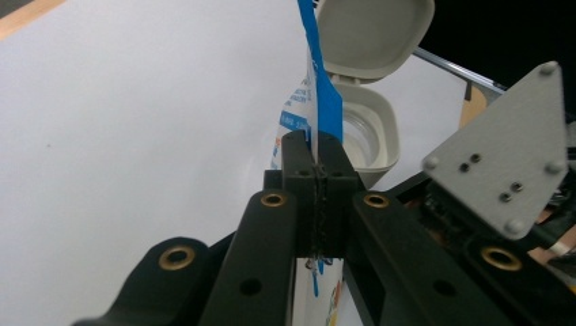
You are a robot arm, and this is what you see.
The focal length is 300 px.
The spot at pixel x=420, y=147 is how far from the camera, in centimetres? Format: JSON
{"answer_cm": 35.9}
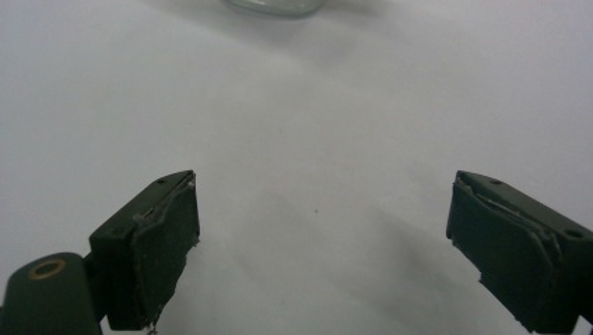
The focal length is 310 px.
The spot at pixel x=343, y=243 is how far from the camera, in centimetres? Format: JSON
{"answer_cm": 11.7}
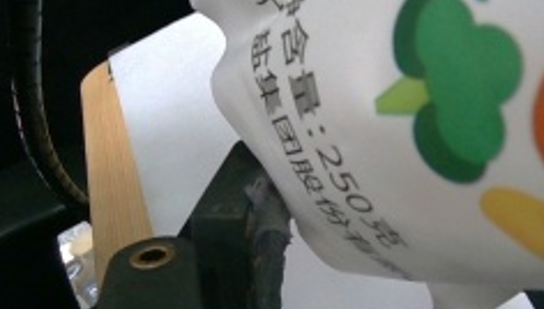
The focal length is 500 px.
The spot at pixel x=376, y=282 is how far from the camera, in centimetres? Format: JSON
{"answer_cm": 17.1}
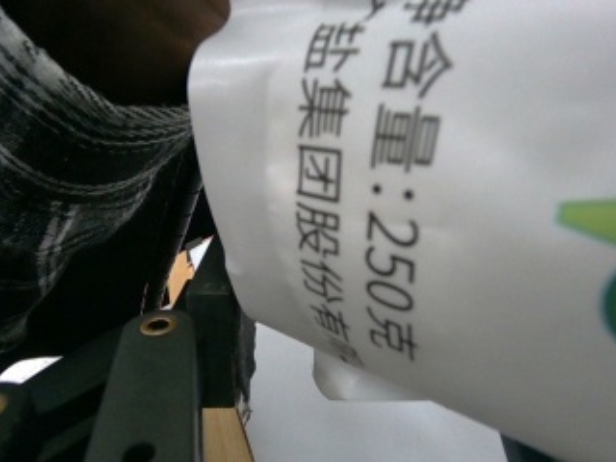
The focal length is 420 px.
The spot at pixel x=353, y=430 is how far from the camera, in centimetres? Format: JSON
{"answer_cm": 20.4}
